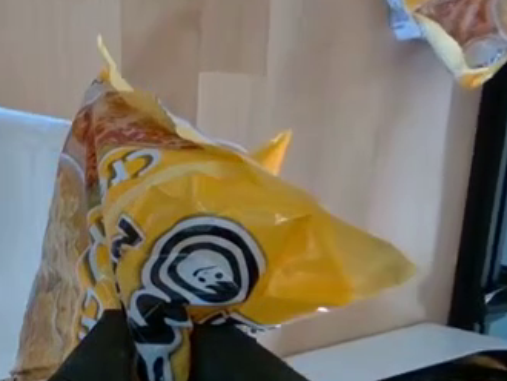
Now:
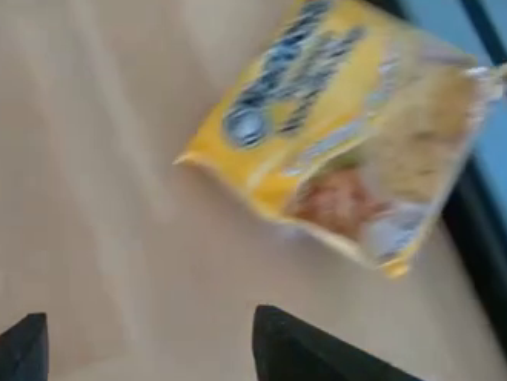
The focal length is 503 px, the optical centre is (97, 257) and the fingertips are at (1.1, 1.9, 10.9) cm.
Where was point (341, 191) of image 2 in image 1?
[472, 6]
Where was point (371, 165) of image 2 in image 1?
out of view
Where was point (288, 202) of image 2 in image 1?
[425, 3]
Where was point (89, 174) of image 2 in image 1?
out of view
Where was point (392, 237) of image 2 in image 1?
[488, 54]
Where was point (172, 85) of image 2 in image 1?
out of view
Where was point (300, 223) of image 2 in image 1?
[426, 23]
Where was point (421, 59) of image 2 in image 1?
out of view
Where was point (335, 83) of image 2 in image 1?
out of view
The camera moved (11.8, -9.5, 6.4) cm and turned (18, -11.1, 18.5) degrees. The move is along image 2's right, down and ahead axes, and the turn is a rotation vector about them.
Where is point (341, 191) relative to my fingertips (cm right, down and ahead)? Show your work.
Same point in image 1: (472, 6)
Lens distortion: small
Without the rotation = (472, 6) rotated by (-18, 11.1, -18.5) degrees = (495, 39)
Shift in x = 495 - 341 = 154 px
Pixels from centre = 495 - 97 = 398 px
Depth = (focal length * move right - pixels from centre * move ahead) / shift = (503 * 11.8 - 398 * 6.4) / 154 = (5935.4 - 2547.2) / 154 = 3388.2 / 154 = 22.0 cm
Right of the camera = (x - centre x) * depth / focal length = (341 - 97) * 22.0 / 503 = 10.7 cm
Down from the camera = (y - centre y) * depth / focal length = (191 - 257) * 22.0 / 503 = -2.9 cm
Offset = (right, down, depth) - fingertips = (10.7, -2.9, 22.0) - (1.1, 1.9, 10.9) = (9.6, -4.8, 11.1) cm
Would the fingertips close on that exact spot? no
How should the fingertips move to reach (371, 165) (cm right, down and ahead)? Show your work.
Same point in image 1: out of view, so can't triangulate
Depth by eye ≈ 21.6 cm
Right of the camera = (x - centre x) * depth / focal length = (371 - 97) * 21.6 / 503 = 11.8 cm
Down from the camera = (y - centre y) * depth / focal length = (165 - 257) * 21.6 / 503 = -4.0 cm
Offset = (right, down, depth) - fingertips = (11.8, -4.0, 21.6) - (1.1, 1.9, 10.9) = (10.7, -5.9, 10.7) cm
Would the fingertips close on that exact spot? no
